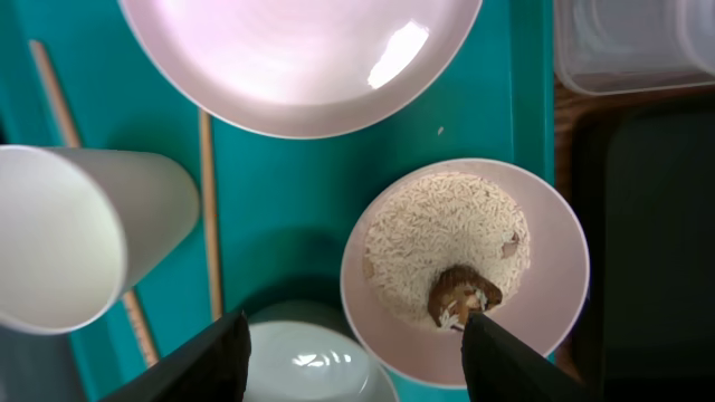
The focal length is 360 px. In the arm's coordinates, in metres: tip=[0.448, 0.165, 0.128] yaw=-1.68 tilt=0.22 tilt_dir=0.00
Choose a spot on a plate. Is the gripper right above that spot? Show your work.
Plate: at (302, 68)
Spot straight below the gripper: (359, 229)
Error right in the image ≈ -0.033 m
Error up in the image ≈ 0.083 m
Image right, in the arm's axes = (cos(yaw), sin(yaw)) = (cos(-1.68), sin(-1.68)) = (-0.109, -0.994)
Image up, in the arm's axes = (-sin(yaw), cos(yaw)) = (0.994, -0.109)
Move = error right × image right + error up × image up = -0.033 × (-0.109, -0.994) + 0.083 × (0.994, -0.109) = (0.086, 0.024) m
Goal = tip + move = (0.448, 0.165) + (0.086, 0.024) = (0.534, 0.189) m
Length of the move = √(0.086² + 0.024²) = 0.089 m
Lined up (within 0.02 m)? 0.089 ≥ 0.02, so no
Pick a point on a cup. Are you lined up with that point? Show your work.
Cup: at (101, 206)
Spot straight below the gripper: (359, 229)
Error right in the image ≈ -0.101 m
Error up in the image ≈ 0.021 m
Image right, in the arm's axes = (cos(yaw), sin(yaw)) = (cos(-1.68), sin(-1.68)) = (-0.109, -0.994)
Image up, in the arm's axes = (-sin(yaw), cos(yaw)) = (0.994, -0.109)
Move = error right × image right + error up × image up = -0.101 × (-0.109, -0.994) + 0.021 × (0.994, -0.109) = (0.032, 0.098) m
Goal = tip + move = (0.448, 0.165) + (0.032, 0.098) = (0.480, 0.263) m
Length of the move = √(0.032² + 0.098²) = 0.103 m
Lined up (within 0.02 m)? 0.103 ≥ 0.02, so no
